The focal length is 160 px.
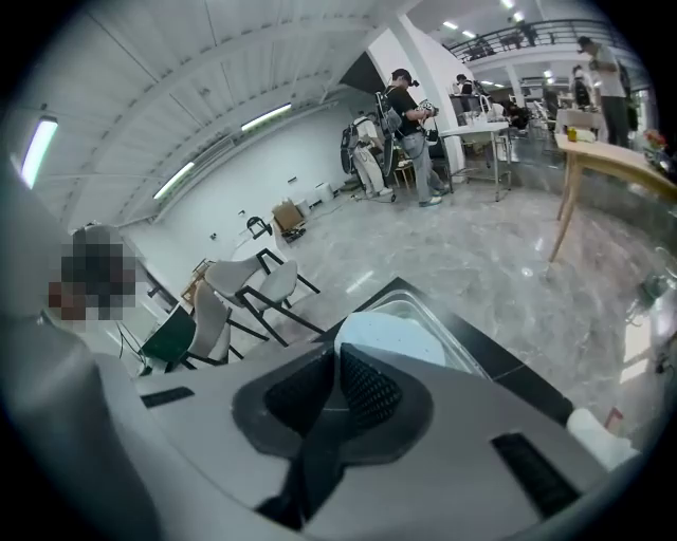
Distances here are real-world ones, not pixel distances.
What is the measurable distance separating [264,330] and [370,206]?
238.5 centimetres

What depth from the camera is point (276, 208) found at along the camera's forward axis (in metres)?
3.556

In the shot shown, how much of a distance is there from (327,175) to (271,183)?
5.513 feet

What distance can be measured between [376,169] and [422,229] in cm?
183.3

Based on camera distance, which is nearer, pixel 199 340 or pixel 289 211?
pixel 199 340

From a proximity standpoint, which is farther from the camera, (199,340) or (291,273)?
(291,273)

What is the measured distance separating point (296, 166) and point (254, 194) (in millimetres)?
1447

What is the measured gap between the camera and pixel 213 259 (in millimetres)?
3999

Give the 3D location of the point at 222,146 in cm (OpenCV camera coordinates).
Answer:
(-271.9, -280.0, 263.3)

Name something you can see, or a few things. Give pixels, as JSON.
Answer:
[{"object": "clear dish", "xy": [433, 321]}, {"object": "soap", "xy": [397, 335]}]

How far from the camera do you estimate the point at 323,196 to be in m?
4.365

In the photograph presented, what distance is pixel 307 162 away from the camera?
4053 millimetres

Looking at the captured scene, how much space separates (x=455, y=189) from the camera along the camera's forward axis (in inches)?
68.47

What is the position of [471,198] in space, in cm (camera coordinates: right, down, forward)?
(153.9, -80.0, 144.6)

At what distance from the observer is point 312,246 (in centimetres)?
237.8

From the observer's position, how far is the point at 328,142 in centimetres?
398.2

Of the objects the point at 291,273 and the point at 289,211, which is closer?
the point at 291,273

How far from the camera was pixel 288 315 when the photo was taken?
928 millimetres
